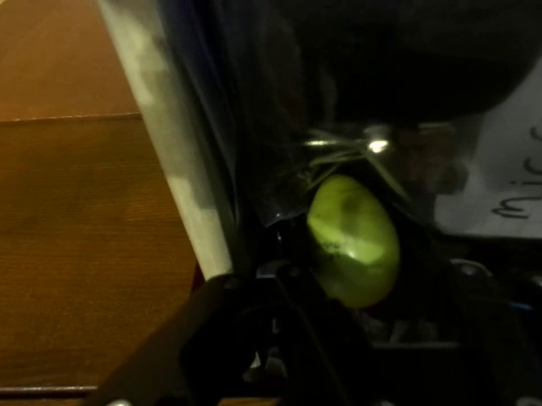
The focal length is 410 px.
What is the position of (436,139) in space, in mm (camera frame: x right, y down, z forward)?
(50, -19, 125)

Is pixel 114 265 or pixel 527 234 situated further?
pixel 114 265

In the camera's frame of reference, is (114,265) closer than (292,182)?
No

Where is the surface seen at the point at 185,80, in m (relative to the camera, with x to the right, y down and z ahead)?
(-0.021, -0.030, 0.103)

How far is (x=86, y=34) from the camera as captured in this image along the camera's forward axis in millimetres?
485

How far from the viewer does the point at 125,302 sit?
225mm

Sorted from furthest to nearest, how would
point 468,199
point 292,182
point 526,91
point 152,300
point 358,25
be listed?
point 152,300
point 292,182
point 468,199
point 526,91
point 358,25

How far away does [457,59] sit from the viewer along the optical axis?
0.090 meters

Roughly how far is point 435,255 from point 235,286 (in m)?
0.067

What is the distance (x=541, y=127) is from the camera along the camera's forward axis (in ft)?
0.386

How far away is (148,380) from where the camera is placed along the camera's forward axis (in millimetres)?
85

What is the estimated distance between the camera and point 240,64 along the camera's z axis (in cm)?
10.4

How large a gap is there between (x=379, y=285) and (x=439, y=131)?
0.202 feet

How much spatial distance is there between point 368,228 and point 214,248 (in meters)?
0.056

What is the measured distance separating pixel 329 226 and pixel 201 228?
4.9 centimetres

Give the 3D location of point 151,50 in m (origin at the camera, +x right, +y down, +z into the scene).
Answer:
(-0.027, -0.034, 0.094)

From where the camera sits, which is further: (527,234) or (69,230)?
(69,230)

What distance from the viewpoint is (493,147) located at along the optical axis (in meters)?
0.124

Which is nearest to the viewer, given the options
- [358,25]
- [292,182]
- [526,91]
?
[358,25]

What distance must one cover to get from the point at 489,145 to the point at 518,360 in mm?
68

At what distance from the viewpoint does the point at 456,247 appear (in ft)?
0.579

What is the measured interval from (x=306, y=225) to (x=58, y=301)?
15.1cm

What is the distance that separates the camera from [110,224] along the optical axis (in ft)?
0.873
